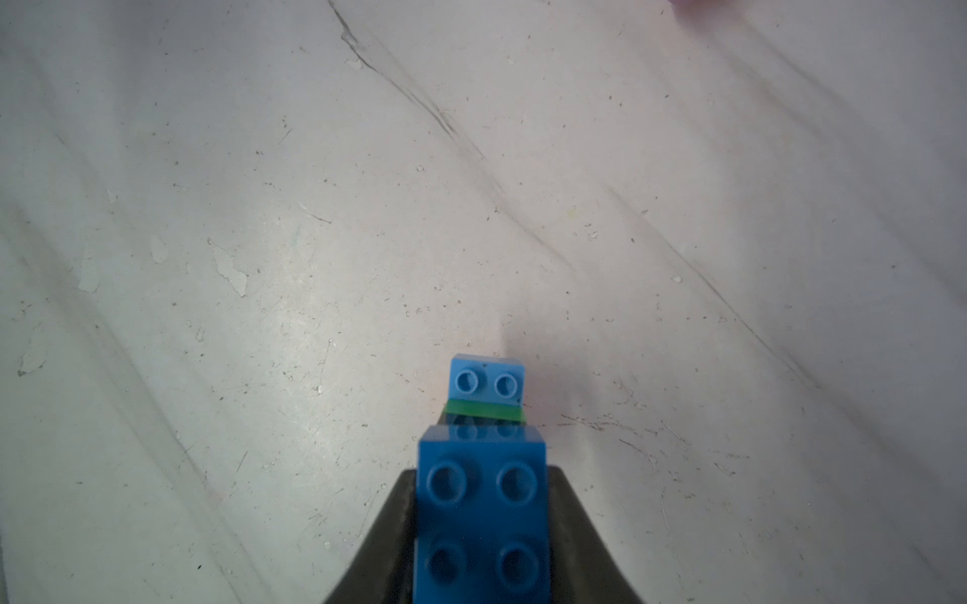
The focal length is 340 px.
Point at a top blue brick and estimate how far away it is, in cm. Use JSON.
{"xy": [485, 378], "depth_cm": 12.7}
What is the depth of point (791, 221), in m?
0.200
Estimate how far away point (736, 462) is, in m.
0.194
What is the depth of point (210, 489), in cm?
20.2
